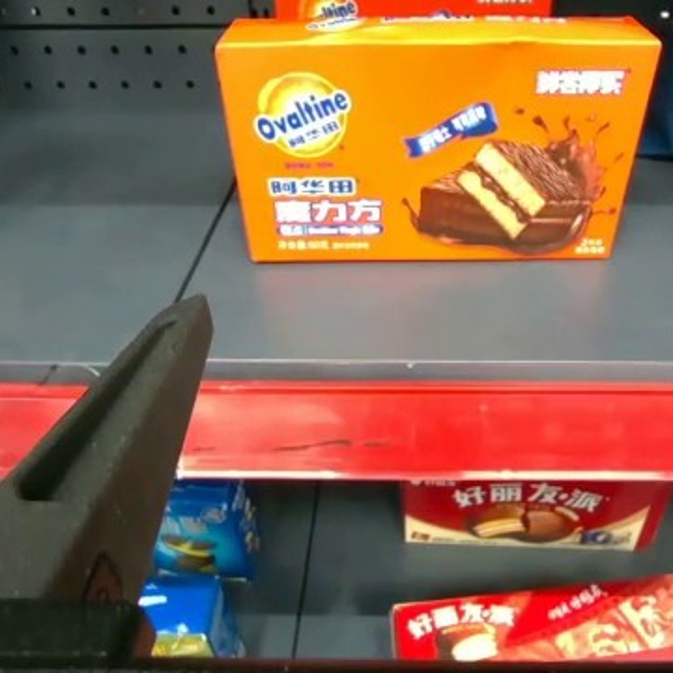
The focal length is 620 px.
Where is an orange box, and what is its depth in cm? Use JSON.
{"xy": [440, 139], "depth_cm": 27.4}
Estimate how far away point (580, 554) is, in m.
0.605
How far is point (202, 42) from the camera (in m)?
0.447
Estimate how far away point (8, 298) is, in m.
0.283
